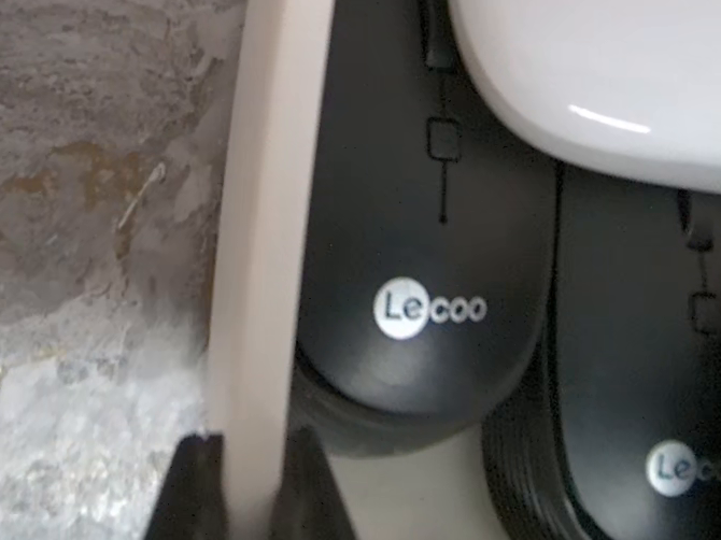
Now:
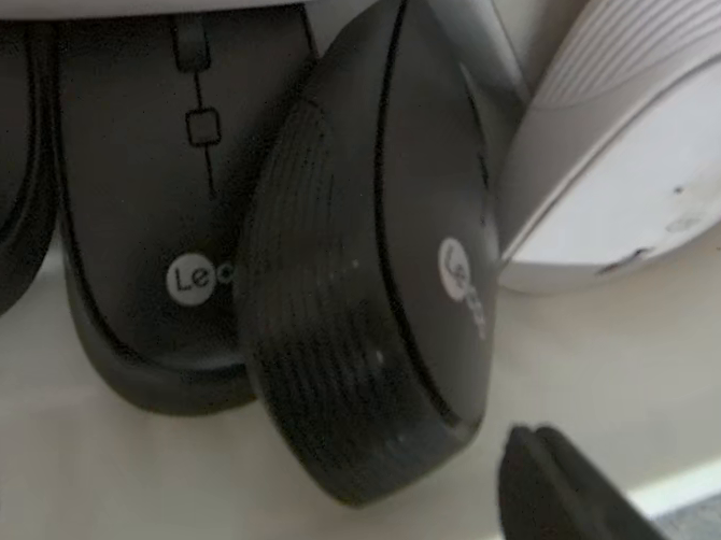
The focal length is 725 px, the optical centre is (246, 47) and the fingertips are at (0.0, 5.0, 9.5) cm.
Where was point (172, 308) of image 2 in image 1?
[641, 489]
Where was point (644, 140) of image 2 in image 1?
out of view
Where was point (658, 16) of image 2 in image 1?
out of view
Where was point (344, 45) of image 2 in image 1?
out of view
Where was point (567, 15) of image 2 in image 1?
out of view
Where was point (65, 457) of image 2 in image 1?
out of view
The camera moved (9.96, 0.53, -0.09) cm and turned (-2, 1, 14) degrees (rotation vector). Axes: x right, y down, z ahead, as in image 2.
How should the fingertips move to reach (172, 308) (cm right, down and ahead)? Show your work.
In image 1: (641, 489)
Lens distortion: small
Without the rotation = (641, 489) rotated by (2, -1, -14) degrees = (707, 348)
Disparity in x = 707 - 172 = 535 px
Pixels from centre = 707 - 246 = 461 px
Depth = (focal length · move right - pixels from centre · move ahead) / disparity = (725 · 9.96 - 461 · (-0.09)) / 535 = (7221 - (-41.49)) / 535 = 7262.49 / 535 = 13.6 cm
Right of the camera ≈ -1.4 cm
Down from the camera ≈ 4.6 cm
From the fingertips = (right, down, depth) - fingertips = (-1.4, 4.6, 13.6) - (0.0, 5.0, 9.5) = (-1.4, -0.4, 4.1) cm
Would the fingertips close on that exact spot? no
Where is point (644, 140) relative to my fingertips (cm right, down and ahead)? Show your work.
In image 1: out of view, so can't triangulate
Depth ≈ 13.5 cm
Right of the camera = (x - centre x) · depth / focal length = (644 - 246) · 13.5 / 725 = 7.4 cm
Down from the camera = (y - centre y) · depth / focal length = (140 - 47) · 13.5 / 725 = 1.7 cm
From the fingertips = (right, down, depth) - fingertips = (7.4, 1.7, 13.5) - (0.0, 5.0, 9.5) = (7.4, -3.3, 4.0) cm
Would the fingertips close on that exact spot? no
